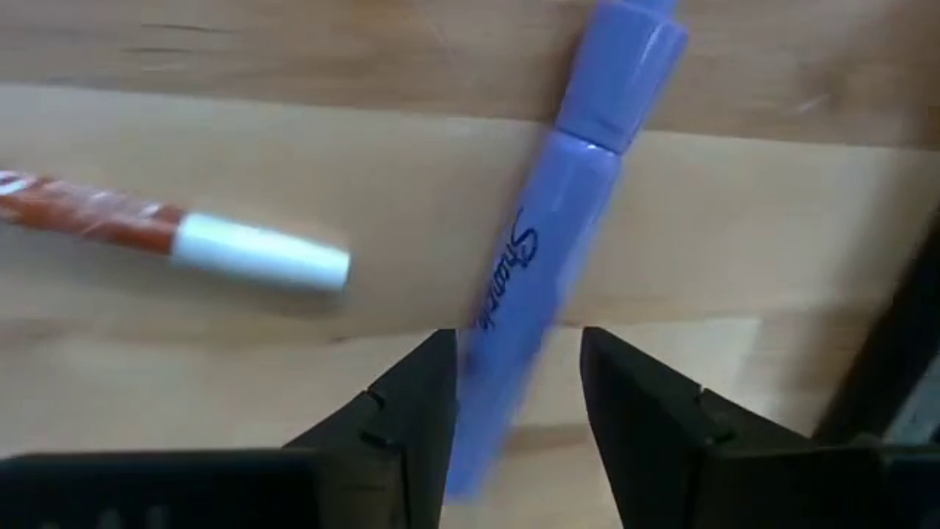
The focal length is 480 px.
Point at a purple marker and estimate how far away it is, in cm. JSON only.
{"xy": [635, 41], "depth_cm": 8.9}
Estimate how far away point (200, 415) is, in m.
0.12
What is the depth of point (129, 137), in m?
0.09
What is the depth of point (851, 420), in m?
0.18
